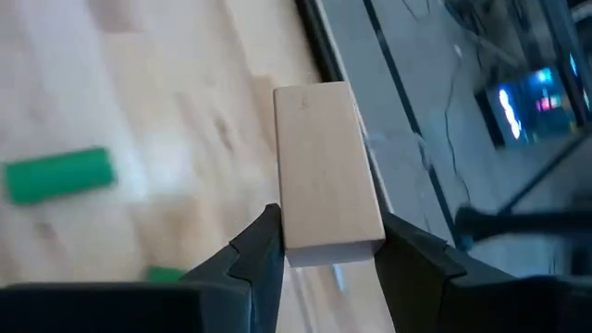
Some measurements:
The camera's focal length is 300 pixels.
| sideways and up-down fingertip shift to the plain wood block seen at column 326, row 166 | left by 0.1 inches, then up by 0.9 inches |
